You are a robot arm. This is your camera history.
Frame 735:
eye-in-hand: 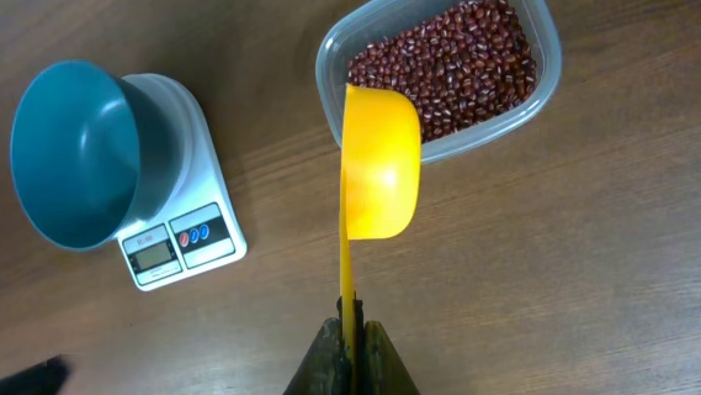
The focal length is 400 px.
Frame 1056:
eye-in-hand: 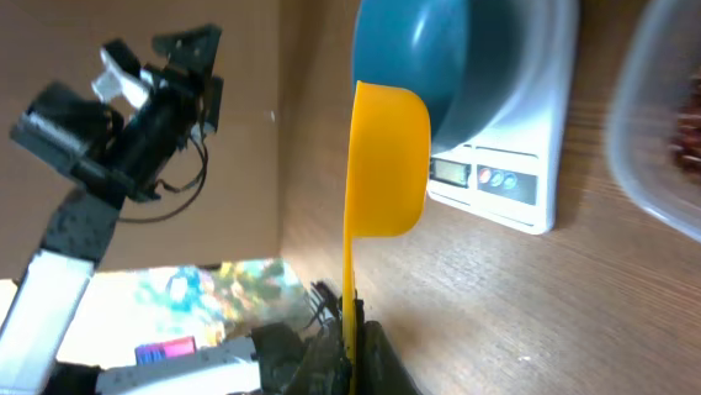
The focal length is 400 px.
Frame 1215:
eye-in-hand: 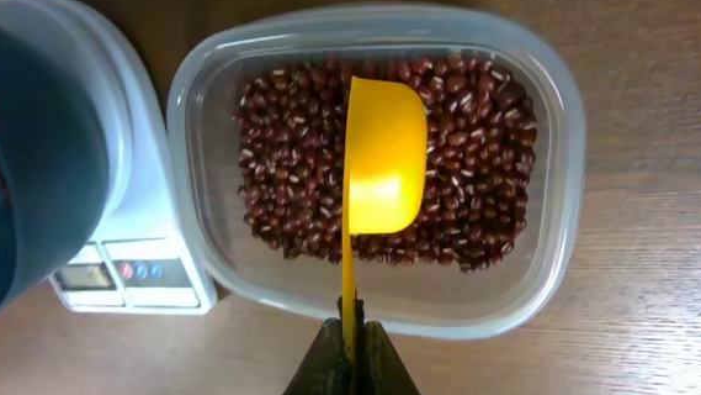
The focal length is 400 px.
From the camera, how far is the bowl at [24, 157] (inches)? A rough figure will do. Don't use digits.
Seven inches
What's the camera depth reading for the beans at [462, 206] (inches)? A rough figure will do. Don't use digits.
Seven inches
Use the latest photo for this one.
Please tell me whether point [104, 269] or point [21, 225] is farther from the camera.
Point [104, 269]
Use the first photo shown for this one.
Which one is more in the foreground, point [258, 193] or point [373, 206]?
Point [373, 206]
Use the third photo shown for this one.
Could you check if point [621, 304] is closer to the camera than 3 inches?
No
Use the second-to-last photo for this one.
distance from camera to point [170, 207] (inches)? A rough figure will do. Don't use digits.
Forty-one inches
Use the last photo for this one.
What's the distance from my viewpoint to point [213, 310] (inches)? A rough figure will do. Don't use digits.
Twelve inches
